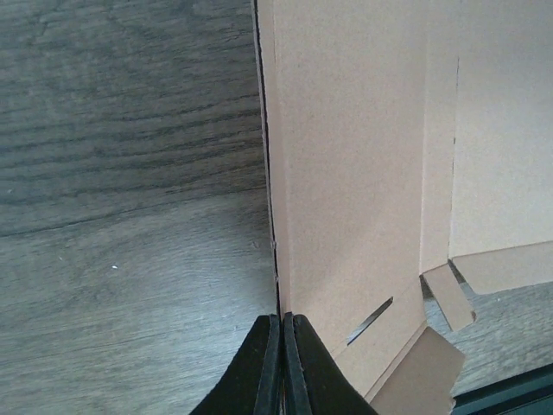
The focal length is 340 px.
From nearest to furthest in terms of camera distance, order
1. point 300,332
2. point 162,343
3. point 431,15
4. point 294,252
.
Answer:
point 300,332 → point 294,252 → point 431,15 → point 162,343

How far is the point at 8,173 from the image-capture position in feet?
0.593

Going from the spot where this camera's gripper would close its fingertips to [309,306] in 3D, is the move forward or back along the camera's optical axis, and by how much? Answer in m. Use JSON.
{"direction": "forward", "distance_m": 0.035}

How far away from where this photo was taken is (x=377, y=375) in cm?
17.8

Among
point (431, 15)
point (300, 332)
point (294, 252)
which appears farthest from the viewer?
point (431, 15)

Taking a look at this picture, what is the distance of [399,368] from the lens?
0.188 m

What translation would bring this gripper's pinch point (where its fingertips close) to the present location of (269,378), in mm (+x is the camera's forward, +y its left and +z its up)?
(-33, 3, 4)

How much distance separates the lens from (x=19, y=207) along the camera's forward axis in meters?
0.183

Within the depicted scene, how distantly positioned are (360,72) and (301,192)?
6.3 centimetres

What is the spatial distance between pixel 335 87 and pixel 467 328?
21.1 centimetres

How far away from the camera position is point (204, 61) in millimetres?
194

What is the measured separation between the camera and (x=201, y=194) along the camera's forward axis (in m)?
0.201

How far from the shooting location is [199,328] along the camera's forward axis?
0.684 feet

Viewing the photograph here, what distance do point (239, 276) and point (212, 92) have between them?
0.111 meters

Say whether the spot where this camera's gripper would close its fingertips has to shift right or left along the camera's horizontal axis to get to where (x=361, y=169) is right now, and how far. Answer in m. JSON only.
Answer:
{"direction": "right", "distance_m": 0.035}

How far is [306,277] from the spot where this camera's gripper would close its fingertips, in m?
0.034

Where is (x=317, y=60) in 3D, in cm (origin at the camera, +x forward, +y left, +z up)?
(12.1, -1.3, 5.3)

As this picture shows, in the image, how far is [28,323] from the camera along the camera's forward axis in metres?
0.190

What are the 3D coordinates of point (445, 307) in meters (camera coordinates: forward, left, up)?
(0.217, -0.107, -0.063)

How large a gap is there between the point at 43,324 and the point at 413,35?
0.849 feet

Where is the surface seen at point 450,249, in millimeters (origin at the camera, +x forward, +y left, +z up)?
(233, -118, -27)

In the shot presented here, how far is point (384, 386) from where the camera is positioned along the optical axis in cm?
17.7

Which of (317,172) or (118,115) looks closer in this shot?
(317,172)

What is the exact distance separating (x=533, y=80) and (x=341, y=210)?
18.3cm

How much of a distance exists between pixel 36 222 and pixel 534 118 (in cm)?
31.7

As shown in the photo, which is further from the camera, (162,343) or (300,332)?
(162,343)

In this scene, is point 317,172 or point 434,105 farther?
point 434,105
